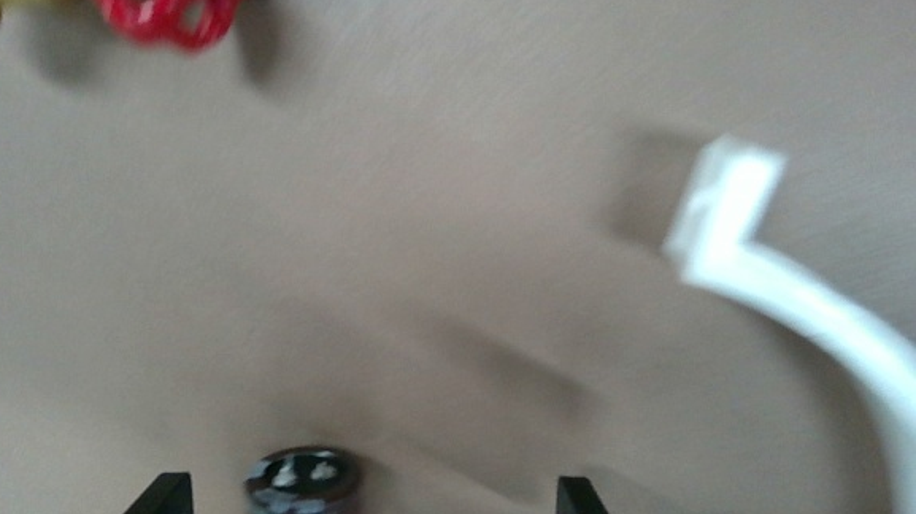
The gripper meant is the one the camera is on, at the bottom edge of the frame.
Operator question: is the capacitor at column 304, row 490 on the right of the gripper?
No.
What is the Euclidean distance from the gripper fingertips to the white curved strip in centimeters?
10.7 cm.
In the gripper's frame of reference, is the capacitor up or down from the jaws' axis, and how much in centimeters?
Up 1.0 cm.
